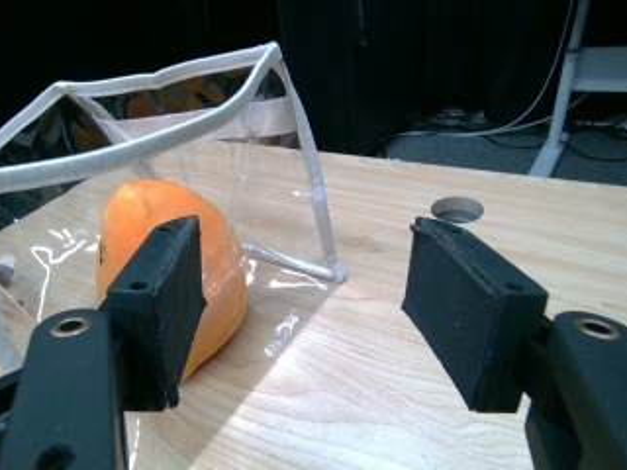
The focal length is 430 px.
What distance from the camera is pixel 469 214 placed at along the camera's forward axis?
43.9cm

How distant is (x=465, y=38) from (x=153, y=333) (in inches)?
82.91

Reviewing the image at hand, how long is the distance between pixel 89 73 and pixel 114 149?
1150 mm

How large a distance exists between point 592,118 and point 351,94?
103.8cm

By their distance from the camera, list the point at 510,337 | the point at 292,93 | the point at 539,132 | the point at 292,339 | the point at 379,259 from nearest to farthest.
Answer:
1. the point at 510,337
2. the point at 292,93
3. the point at 292,339
4. the point at 379,259
5. the point at 539,132

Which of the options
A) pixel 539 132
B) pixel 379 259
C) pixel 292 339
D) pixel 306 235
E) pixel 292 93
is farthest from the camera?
pixel 539 132

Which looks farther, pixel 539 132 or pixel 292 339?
pixel 539 132

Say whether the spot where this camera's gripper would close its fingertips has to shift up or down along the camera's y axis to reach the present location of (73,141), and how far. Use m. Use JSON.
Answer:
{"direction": "up", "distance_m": 0.091}

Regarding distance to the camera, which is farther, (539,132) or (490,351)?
(539,132)

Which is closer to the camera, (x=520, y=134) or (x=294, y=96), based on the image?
(x=294, y=96)

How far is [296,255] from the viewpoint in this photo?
0.419m

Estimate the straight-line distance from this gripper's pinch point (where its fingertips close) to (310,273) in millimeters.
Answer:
284

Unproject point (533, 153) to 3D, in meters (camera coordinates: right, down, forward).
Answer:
(0.840, -0.313, 1.718)

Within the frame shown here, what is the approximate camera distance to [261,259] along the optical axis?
424mm

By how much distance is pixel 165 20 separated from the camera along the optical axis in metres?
1.261

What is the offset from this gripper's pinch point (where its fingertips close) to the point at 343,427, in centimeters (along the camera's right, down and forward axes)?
(2.1, 11.7, 16.2)

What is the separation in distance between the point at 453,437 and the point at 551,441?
21.7cm

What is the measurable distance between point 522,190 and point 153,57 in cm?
118.6

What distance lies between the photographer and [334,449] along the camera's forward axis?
26.5cm

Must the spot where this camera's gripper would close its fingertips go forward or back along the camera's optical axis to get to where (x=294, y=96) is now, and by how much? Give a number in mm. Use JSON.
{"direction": "forward", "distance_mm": 179}

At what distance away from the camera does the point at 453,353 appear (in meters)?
0.089

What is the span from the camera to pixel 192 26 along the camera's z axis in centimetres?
137.0

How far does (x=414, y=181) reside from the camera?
502mm

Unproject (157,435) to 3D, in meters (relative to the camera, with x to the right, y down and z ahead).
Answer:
(-0.108, 0.139, 0.285)

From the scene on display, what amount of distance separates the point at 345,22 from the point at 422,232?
145.1 cm

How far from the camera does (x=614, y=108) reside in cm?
181.0

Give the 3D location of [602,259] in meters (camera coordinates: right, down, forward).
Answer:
(0.231, 0.020, 0.365)
